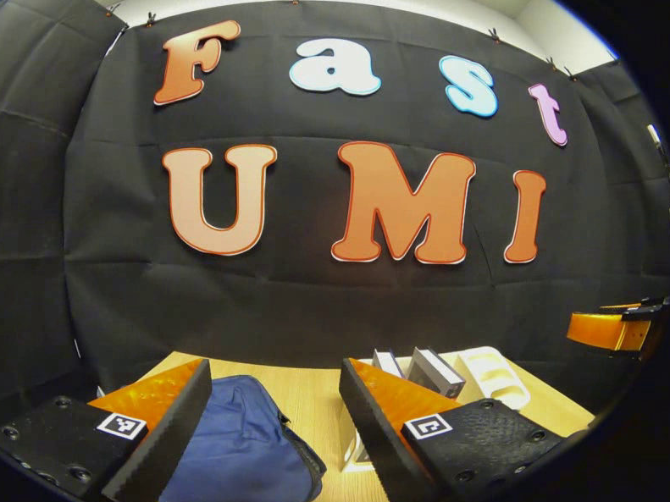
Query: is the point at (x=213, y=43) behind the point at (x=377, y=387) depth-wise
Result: yep
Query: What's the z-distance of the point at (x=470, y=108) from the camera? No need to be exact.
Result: 0.63 m
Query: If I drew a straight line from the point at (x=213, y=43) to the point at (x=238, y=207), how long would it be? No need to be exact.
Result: 0.63 m
